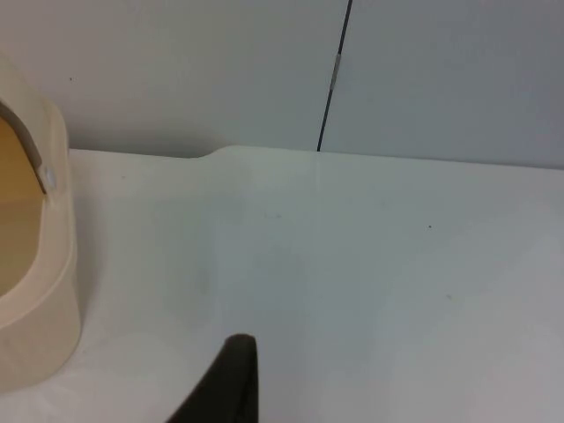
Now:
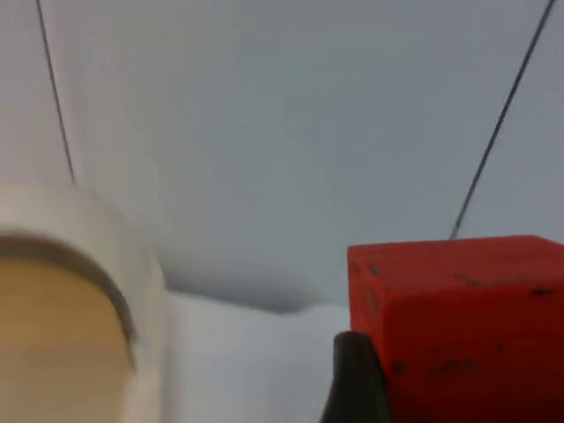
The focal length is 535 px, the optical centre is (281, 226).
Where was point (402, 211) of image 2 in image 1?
[286, 39]
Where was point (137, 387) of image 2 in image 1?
[52, 210]
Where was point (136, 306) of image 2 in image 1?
[36, 137]
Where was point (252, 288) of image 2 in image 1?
[158, 137]
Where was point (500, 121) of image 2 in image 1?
out of view
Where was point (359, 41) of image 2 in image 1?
out of view
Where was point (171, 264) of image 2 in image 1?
[73, 120]
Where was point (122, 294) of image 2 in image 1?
[19, 121]
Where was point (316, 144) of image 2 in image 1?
out of view
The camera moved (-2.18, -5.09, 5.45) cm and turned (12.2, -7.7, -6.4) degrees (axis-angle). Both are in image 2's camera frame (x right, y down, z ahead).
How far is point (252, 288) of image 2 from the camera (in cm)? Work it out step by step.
Match in image 1: (158, 137)
Lens distortion: small
Without the rotation = (158, 137) rotated by (-12.2, 7.7, 6.4) degrees = (237, 244)
Parallax in y = 244 − 288 = -44 px
Pixels from centre = 244 − 226 = 18 px
Depth = (focal length × move down − pixels from centre × move ahead) ÷ parallax = (535 × (-5.09) − 18 × 5.45) ÷ (-44) = (-2723.15 − 98.1) ÷ (-44) = -2821.25 ÷ (-44) = 64.1 cm
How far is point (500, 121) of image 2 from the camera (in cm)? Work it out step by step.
Match in image 1: out of view, so can't triangulate
Estimated depth ≈ 44.0 cm
